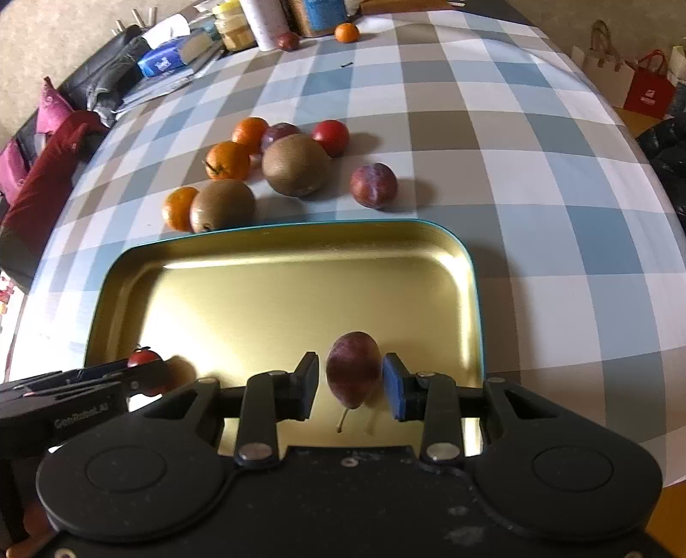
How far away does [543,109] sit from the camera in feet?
0.88

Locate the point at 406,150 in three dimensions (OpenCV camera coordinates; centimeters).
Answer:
(5.0, -11.8, 26.9)

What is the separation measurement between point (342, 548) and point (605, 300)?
0.23 meters

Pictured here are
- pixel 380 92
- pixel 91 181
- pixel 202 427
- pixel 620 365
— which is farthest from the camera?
pixel 91 181

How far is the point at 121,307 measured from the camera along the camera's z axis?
0.25 metres

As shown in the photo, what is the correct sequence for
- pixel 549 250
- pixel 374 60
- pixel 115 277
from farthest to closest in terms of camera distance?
pixel 374 60 → pixel 115 277 → pixel 549 250

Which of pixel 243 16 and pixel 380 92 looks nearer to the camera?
pixel 380 92

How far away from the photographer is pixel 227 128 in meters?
0.35

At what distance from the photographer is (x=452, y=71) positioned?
0.32 meters

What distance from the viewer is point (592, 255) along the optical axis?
0.633ft

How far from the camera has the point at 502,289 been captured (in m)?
0.20

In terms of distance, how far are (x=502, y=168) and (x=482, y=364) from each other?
0.18m

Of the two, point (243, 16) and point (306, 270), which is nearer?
point (306, 270)

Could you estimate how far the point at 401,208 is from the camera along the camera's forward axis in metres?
0.24

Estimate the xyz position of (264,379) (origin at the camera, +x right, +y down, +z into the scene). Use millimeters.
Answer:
(-26, 29, 91)

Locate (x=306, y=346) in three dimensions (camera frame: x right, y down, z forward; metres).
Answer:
(-0.029, 0.043, 0.209)

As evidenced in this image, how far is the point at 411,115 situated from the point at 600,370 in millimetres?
284

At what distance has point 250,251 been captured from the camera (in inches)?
9.42

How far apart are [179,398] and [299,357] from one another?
5.24 inches

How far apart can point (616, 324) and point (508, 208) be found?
0.12m

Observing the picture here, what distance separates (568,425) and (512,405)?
2.2cm

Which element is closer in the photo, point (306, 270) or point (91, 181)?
point (306, 270)

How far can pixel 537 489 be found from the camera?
0.04 metres
